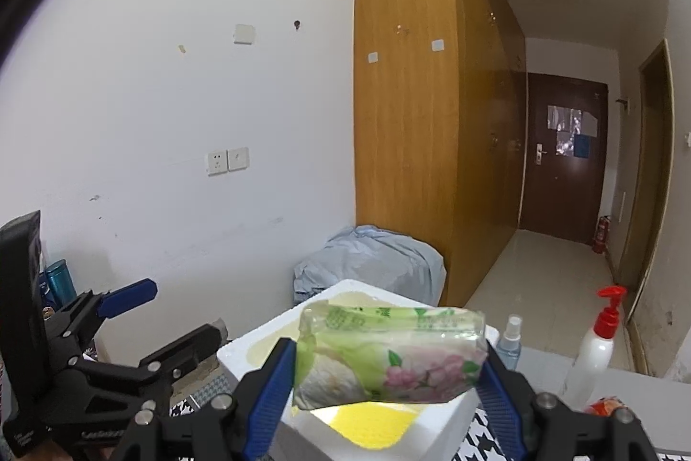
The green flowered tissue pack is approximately 3.7 centimetres in width.
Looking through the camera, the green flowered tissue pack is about 9.8 centimetres away.
